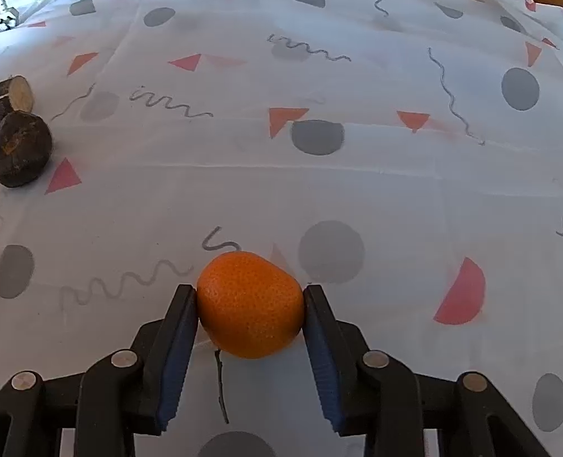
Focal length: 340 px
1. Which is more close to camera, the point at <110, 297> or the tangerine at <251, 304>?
The tangerine at <251, 304>, it seems.
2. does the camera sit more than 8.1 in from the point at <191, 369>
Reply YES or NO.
NO
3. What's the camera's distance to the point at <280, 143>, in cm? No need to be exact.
About 19 cm from the camera.
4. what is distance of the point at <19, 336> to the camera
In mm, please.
Maybe 125 mm.
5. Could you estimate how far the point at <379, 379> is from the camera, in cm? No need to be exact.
Its depth is about 7 cm.
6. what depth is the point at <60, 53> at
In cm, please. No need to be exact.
It's roughly 24 cm from the lens.
